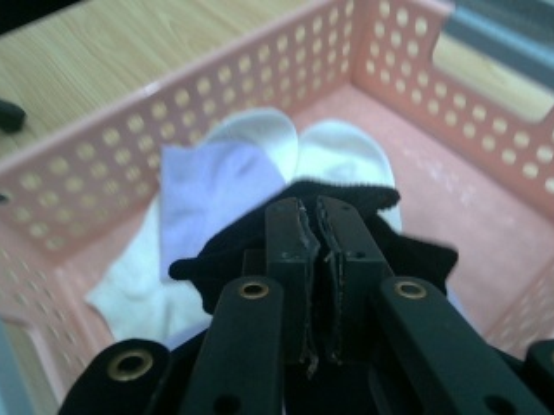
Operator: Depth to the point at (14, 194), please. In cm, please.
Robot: ~18.6cm.
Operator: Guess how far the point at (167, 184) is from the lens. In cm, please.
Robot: ~22.7cm.
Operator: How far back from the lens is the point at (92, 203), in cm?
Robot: ~22.1cm.
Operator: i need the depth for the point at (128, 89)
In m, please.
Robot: ~0.326m.
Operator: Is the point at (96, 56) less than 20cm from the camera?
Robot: No.
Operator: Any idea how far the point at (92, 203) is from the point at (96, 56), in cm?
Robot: ~20.3cm.
